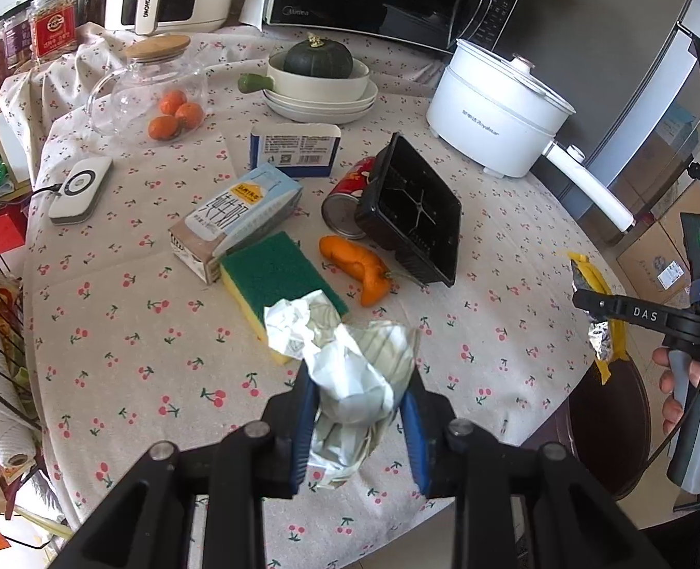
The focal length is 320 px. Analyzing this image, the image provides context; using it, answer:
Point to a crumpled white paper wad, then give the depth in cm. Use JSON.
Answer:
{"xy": [356, 373], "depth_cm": 10.2}

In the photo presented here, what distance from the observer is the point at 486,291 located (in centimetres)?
30.5

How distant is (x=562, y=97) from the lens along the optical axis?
0.51 m

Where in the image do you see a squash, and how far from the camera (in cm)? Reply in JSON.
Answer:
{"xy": [319, 58], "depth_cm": 35.1}

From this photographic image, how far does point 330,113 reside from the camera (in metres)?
0.38

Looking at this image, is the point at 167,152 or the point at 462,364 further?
the point at 167,152

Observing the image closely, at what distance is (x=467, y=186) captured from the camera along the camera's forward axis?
418mm

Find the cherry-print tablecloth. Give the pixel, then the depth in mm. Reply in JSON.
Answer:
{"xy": [138, 337], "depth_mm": 200}

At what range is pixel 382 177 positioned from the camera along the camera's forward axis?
24.2 cm

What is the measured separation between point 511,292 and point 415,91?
0.48 meters

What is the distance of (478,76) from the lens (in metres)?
0.37

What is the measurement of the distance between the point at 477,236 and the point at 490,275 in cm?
6.0

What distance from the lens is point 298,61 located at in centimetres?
35.6

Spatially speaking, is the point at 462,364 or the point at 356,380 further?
the point at 462,364

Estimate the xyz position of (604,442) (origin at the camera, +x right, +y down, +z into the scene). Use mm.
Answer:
(450, 280, 375)

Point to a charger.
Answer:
(82, 187)

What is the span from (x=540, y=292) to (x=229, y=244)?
1.106 feet

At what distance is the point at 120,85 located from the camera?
0.820 ft

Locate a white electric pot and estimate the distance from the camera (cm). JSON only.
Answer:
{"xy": [501, 109], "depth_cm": 37.8}

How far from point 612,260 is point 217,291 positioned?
1528 millimetres

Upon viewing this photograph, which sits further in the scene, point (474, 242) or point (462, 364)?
point (474, 242)

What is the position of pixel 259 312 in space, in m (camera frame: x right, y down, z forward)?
(-0.061, 0.019, 0.208)

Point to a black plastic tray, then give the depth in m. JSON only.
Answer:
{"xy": [415, 213], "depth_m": 0.281}
